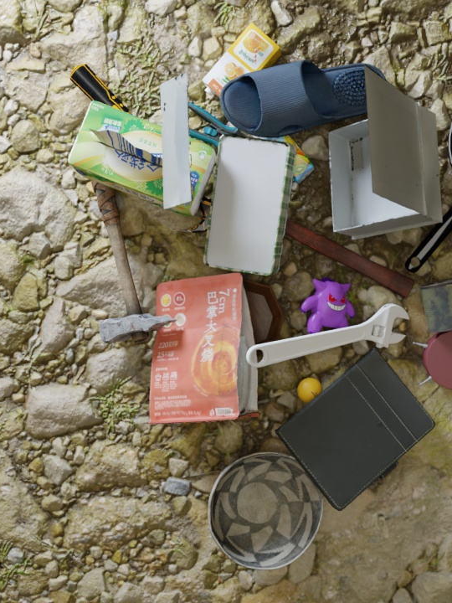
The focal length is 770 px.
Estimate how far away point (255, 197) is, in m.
1.139
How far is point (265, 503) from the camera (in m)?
1.155
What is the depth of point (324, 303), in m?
1.172
